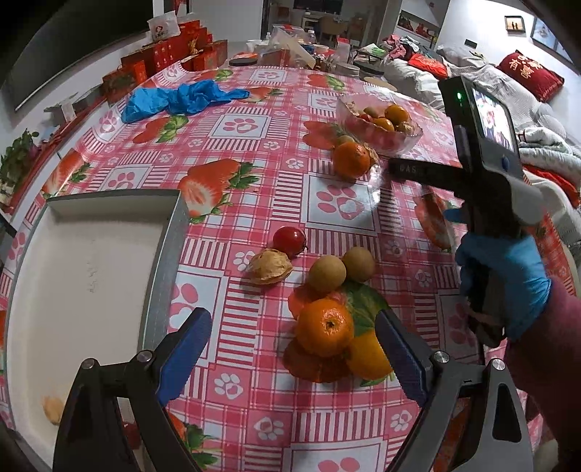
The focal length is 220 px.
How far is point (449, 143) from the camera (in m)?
0.338
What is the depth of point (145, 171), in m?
0.212
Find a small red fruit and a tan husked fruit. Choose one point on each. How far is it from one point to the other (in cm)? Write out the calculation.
Small red fruit: at (289, 240), depth ≈ 16.3 cm
Tan husked fruit: at (327, 272), depth ≈ 15.1 cm
Difference across the image ≈ 3.5 cm
Depth difference = 16.3 - 15.1 = 1.2 cm
Distance = √(difference across the image² + depth difference²) = √(3.5² + 1.2²) = 3.7 cm
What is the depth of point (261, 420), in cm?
11.5
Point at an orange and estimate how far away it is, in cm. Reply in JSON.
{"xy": [323, 330], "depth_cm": 12.2}
